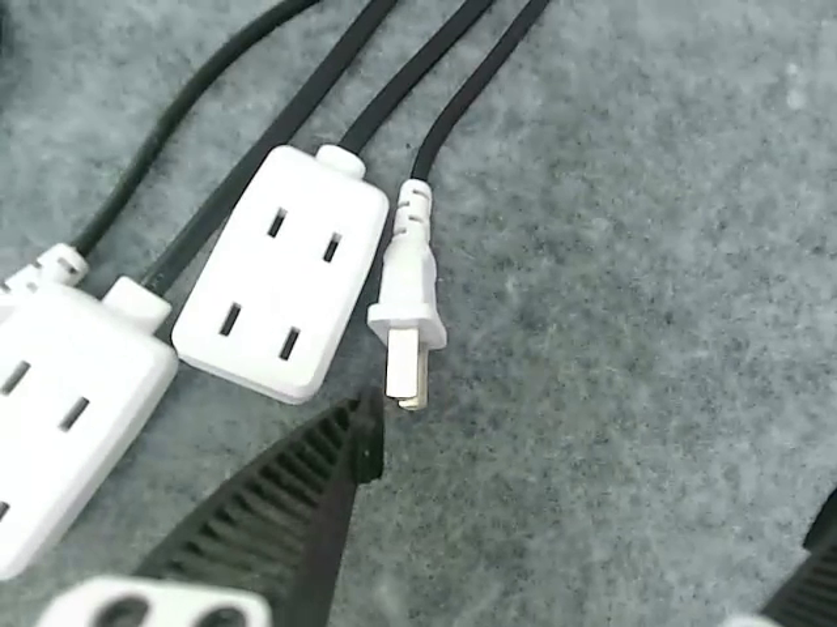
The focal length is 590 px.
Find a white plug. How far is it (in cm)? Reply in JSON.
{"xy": [402, 319], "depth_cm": 12.2}
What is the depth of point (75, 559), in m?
0.121
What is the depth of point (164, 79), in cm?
13.7
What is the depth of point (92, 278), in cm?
12.9
